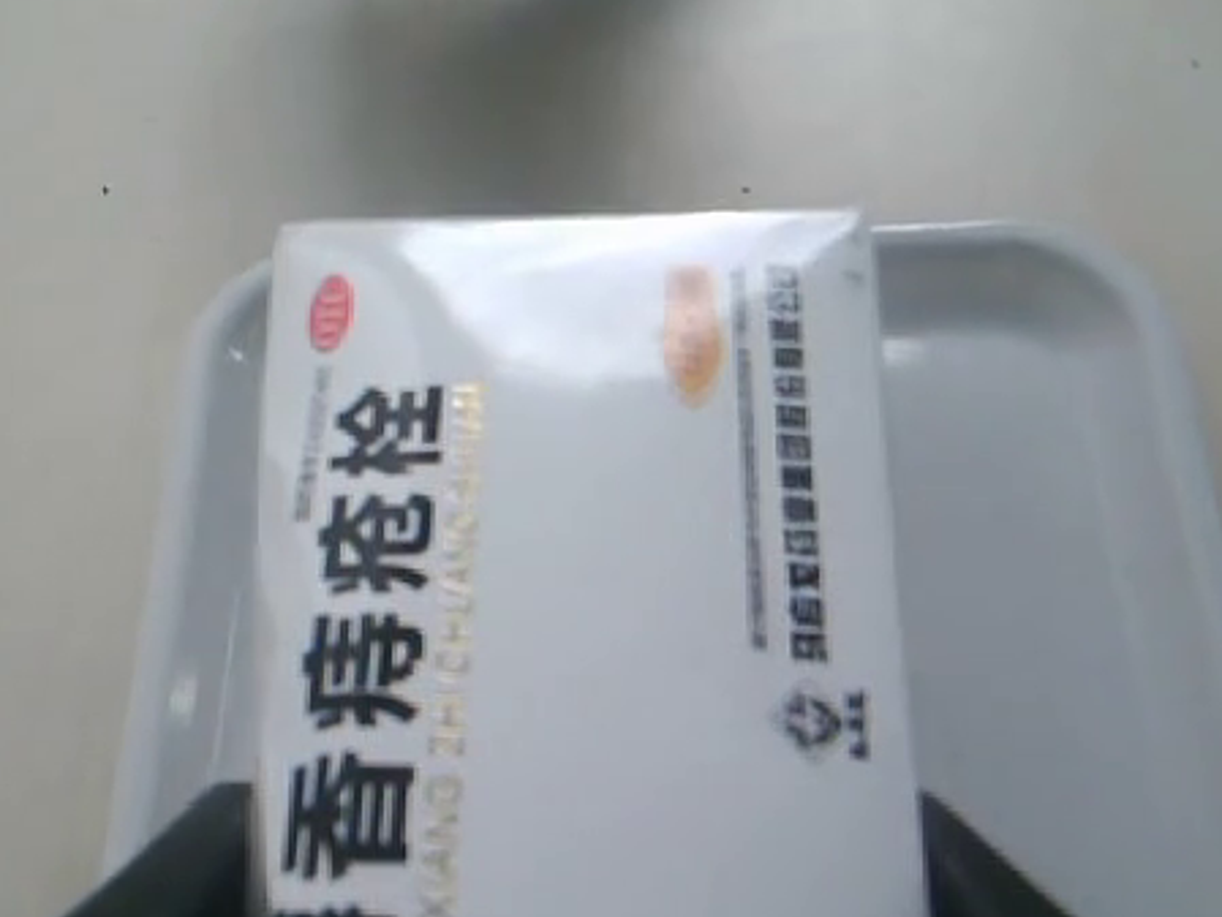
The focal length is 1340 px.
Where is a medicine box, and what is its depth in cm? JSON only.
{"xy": [578, 700], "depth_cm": 9.9}
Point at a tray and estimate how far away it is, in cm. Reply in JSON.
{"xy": [1122, 643], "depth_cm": 23.8}
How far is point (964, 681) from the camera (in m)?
0.237
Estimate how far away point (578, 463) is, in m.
0.106
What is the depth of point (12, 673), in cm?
24.8
